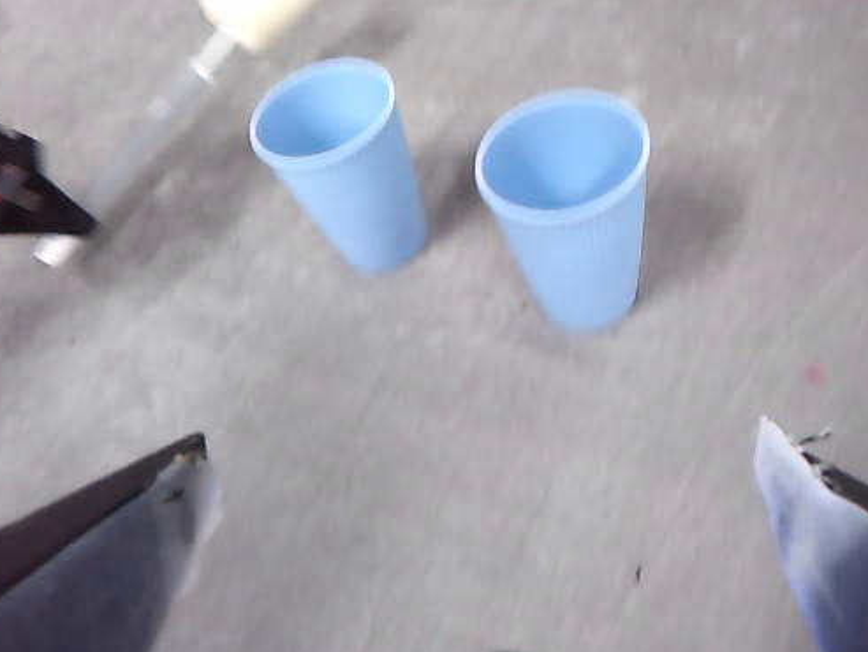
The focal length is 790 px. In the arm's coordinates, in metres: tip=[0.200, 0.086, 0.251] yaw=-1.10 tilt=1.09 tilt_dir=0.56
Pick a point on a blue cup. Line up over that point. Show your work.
Blue cup: at (326, 129)
Spot straight below the gripper: below the image
Gap right in the image ≈ -0.127 m
Gap up in the image ≈ 0.314 m
Image right, in the arm's axes = (cos(yaw), sin(yaw)) = (cos(-1.10), sin(-1.10)) = (0.454, -0.891)
Image up, in the arm's axes = (-sin(yaw), cos(yaw)) = (0.891, 0.454)
Move = gap right * image right + gap up * image up = -0.127 * (0.454, -0.891) + 0.314 * (0.891, 0.454) = (0.222, 0.256) m
New position = tip + move = (0.200, 0.086) + (0.222, 0.256) = (0.422, 0.342) m
Length of the move = sqrt(0.222^2 + 0.256^2) = 0.339 m
Lined up already (within 0.02 m)? 0.339 >= 0.02, so no
